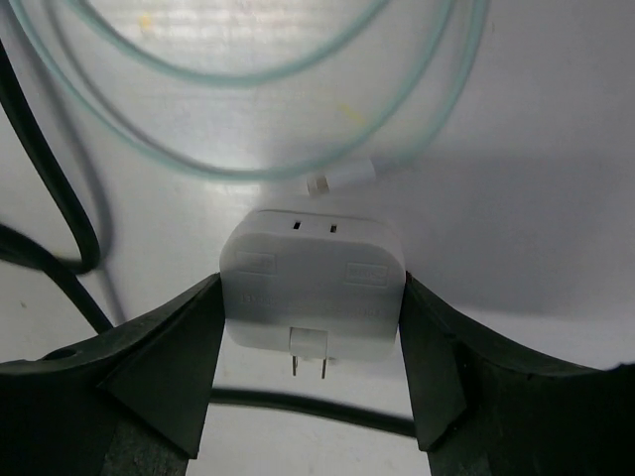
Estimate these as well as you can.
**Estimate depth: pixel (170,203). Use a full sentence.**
Seen from the camera, pixel (170,203) lies at a depth of 14.7 cm.

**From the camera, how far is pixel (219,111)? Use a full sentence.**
From the lens, pixel (219,111) is about 12.8 cm away.

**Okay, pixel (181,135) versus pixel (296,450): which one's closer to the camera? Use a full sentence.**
Of pixel (296,450) and pixel (181,135), the one nearer the lens is pixel (181,135).

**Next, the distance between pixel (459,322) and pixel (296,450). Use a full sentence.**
A string stretched from pixel (459,322) to pixel (296,450) would measure 15.2 cm.

